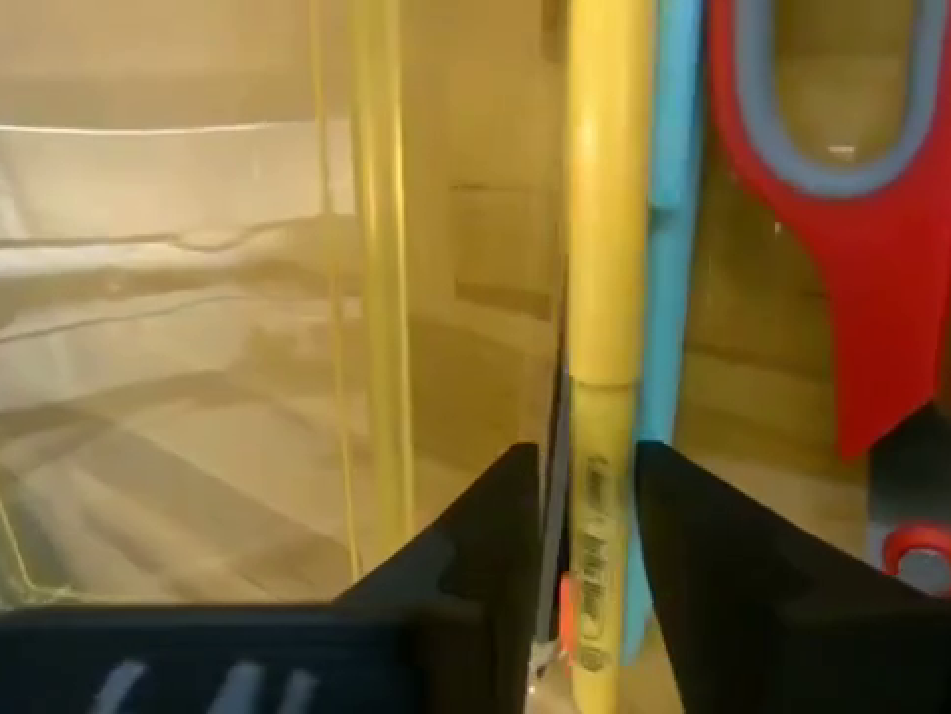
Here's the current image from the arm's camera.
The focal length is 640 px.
Compared with the red scissors seen at x=898, y=258, which side is the yellow pencil seen at x=609, y=219 on in the image, left or right?
Answer: left
If the red scissors seen at x=898, y=258 stays put, which way does the teal pen seen at x=672, y=237 go to reach it, right or left?
Answer: right
